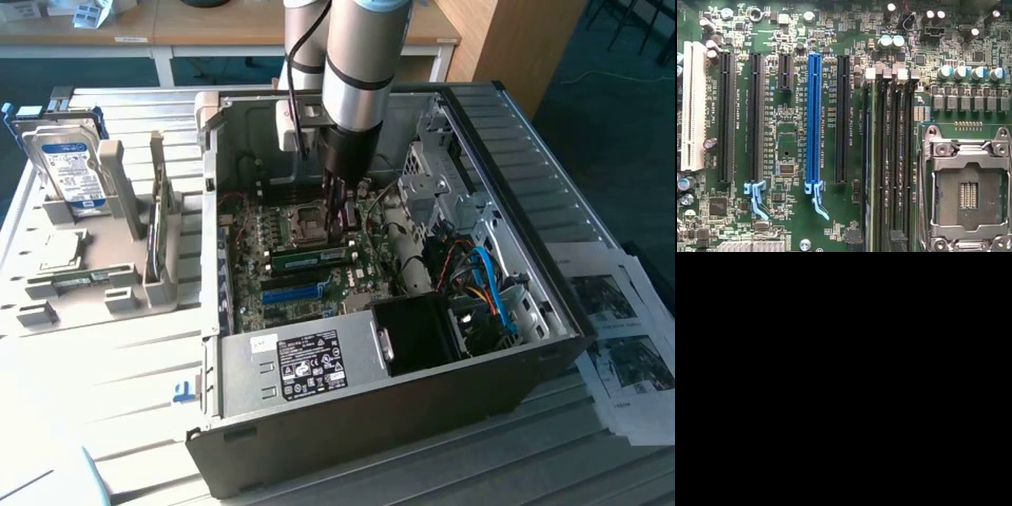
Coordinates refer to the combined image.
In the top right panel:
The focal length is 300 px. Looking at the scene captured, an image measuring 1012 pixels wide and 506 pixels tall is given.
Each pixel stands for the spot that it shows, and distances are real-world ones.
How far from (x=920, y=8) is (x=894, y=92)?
0.067 metres

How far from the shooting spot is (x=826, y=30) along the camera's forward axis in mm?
224

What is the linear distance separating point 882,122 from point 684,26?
159 mm

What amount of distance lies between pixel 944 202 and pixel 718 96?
0.183 metres

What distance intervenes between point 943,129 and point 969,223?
74 mm

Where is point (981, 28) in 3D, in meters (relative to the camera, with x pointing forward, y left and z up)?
(0.228, -0.107, 0.076)

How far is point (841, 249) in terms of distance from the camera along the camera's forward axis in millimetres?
222

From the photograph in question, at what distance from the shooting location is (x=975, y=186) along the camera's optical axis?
0.225 meters

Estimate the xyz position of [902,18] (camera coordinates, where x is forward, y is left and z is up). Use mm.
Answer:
(214, -42, 77)

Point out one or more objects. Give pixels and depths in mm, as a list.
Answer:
- ram [872, 166]: 204 mm

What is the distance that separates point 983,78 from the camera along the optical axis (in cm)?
22.7

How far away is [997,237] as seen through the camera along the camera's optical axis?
22.1cm

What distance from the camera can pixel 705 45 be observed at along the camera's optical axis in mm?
220

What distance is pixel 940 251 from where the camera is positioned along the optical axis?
21.9 cm

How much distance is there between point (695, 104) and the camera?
209 millimetres
